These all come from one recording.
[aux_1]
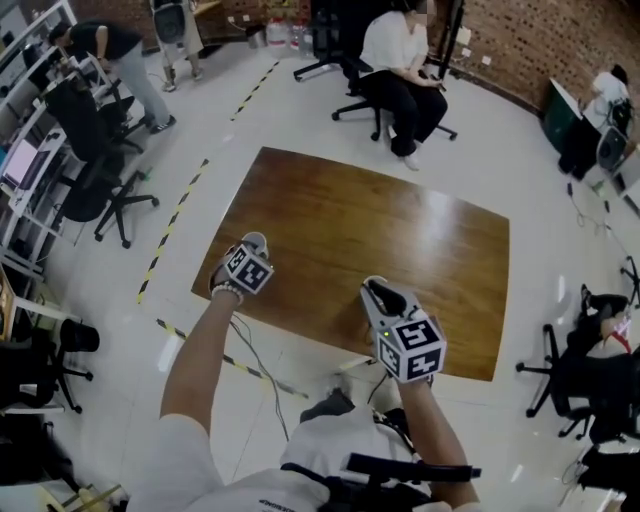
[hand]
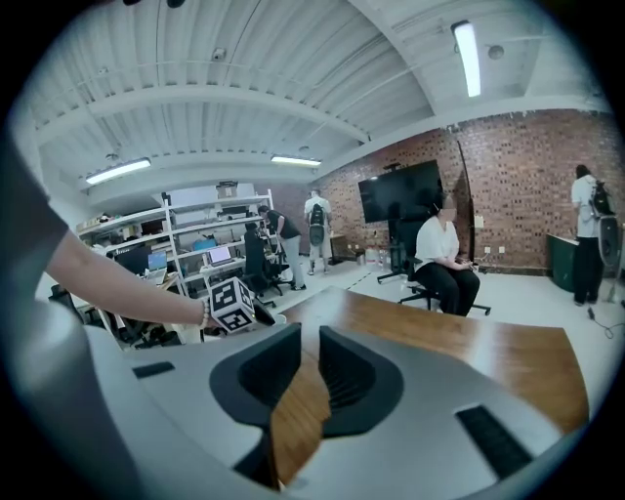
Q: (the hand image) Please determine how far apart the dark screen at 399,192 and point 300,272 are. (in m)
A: 2.00 m
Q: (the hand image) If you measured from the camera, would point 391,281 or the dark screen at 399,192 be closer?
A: the dark screen at 399,192
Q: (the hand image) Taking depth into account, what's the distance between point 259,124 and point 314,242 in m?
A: 2.36 m
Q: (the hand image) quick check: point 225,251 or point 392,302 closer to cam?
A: point 392,302
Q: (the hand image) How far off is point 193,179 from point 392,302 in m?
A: 3.60 m
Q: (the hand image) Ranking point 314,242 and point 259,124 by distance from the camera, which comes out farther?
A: point 314,242
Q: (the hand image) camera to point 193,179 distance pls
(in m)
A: 2.33 m
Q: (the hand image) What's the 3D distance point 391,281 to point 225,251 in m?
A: 2.78 m
